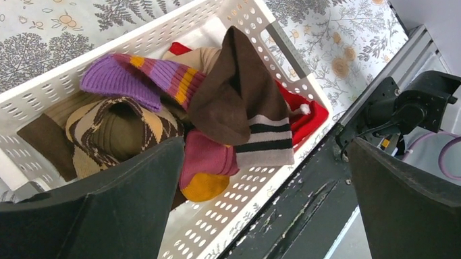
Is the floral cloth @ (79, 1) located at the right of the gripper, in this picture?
no
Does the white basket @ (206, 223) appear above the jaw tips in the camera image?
No.
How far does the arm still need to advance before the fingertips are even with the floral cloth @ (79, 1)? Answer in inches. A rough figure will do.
Looks like 9 in.
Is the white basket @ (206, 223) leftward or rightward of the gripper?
Should be left.
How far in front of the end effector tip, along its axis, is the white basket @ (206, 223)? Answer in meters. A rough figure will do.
Roughly 0.02 m ahead of the tips.
